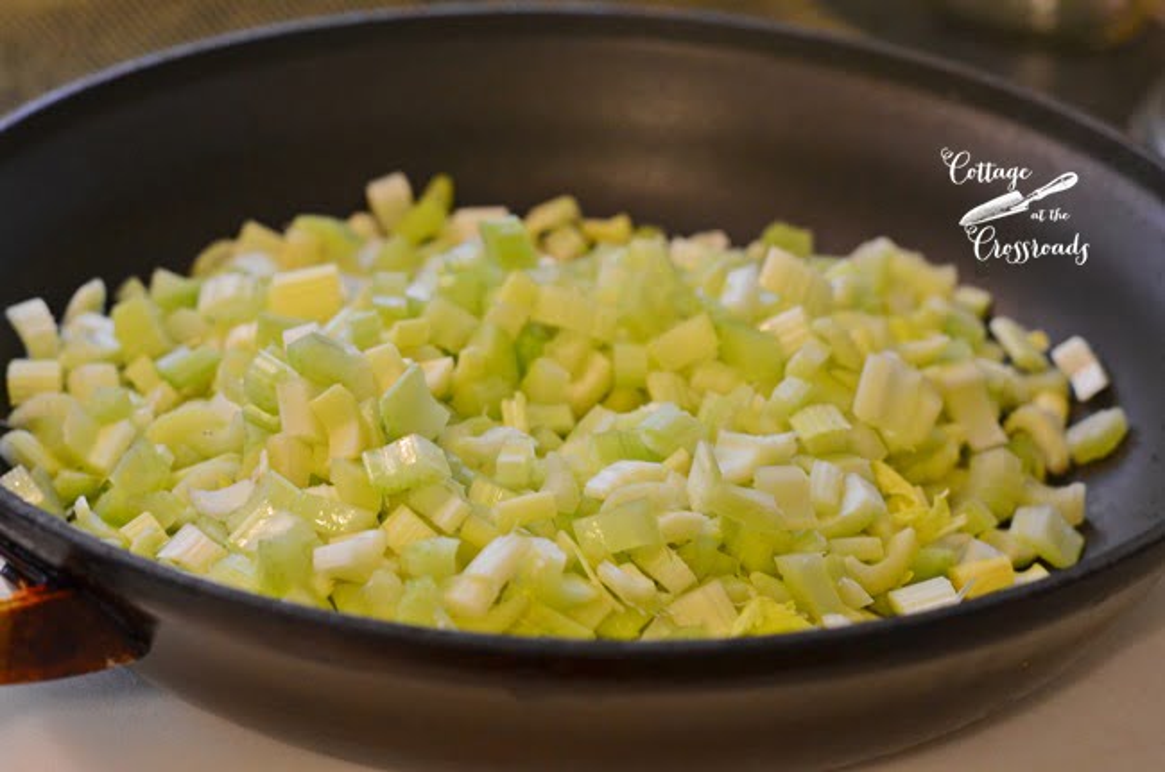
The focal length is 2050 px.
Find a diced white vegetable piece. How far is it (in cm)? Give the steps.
Location: (624, 477)
Edge pixels: (583, 489), (664, 466)
Size in pixels = √((664 - 583)² + (489 - 466)²) = 84 px
Real size ≈ 1.7 cm
Depth = focal length · real size / size in pixels = 2050 · 1.7 / 84 = 41.5 cm
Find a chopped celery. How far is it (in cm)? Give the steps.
Location: (405, 464)
Edge pixels: (364, 468), (447, 461)
Size in pixels = √((447 - 364)² + (468 - 461)²) = 83 px
Real size ≈ 1.7 cm
Depth = focal length · real size / size in pixels = 2050 · 1.7 / 83 = 42.0 cm
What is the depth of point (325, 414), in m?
0.43
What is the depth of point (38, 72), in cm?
59.5
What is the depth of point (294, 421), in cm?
42.6
